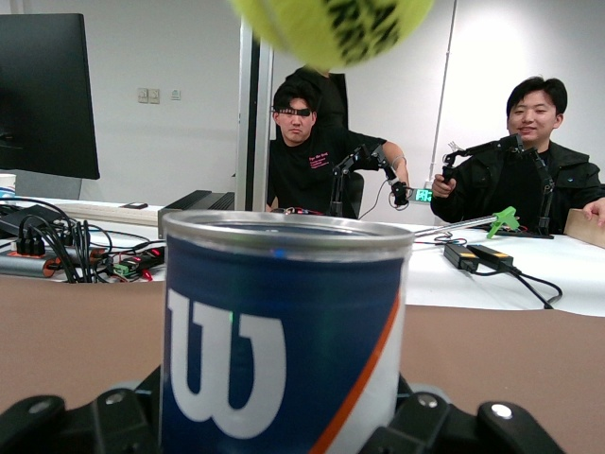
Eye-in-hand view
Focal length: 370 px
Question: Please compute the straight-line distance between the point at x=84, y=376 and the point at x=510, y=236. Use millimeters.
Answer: 1181

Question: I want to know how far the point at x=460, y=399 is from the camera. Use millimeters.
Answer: 361

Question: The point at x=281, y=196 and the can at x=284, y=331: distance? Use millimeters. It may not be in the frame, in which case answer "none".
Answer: 1622

